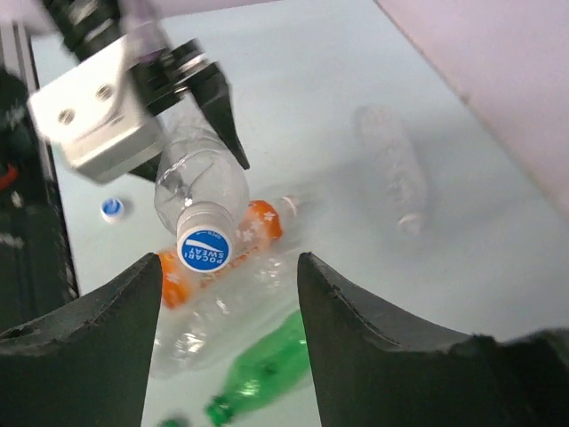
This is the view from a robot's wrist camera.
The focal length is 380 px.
Q1. After mirroring the image top-to-bottom, which would appear higher, the green bottle at (272, 365) or the orange bottle at (261, 227)?
A1. the green bottle

Q2. If the green bottle at (272, 365) were removed, would the number of items to the right of the gripper, from the camera's view, go down?
A2. yes

Q3. To crop the orange bottle at (261, 227) out of the photo while keeping the green bottle at (272, 365), which edge should you trim from: bottom or top?
A3. top

